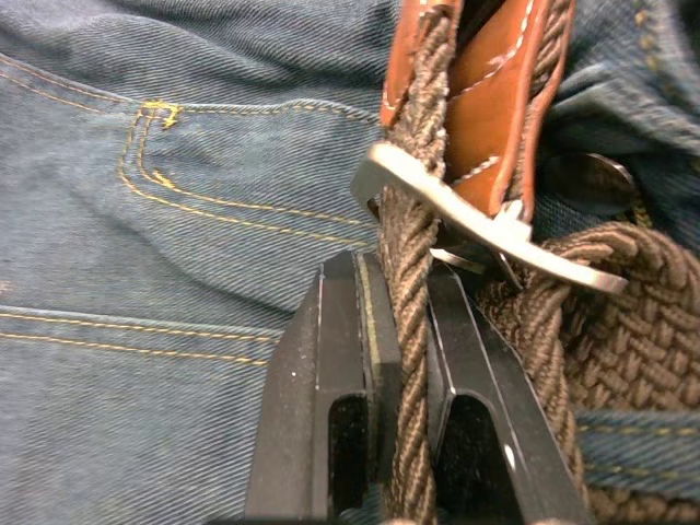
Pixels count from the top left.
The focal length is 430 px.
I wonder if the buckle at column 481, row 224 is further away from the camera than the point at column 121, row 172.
nope
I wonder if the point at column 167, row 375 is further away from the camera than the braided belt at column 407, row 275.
yep
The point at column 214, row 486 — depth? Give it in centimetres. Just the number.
9.9
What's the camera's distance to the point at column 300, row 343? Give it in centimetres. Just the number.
6.3
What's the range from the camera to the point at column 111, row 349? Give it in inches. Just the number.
4.8
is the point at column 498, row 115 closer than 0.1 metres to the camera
yep
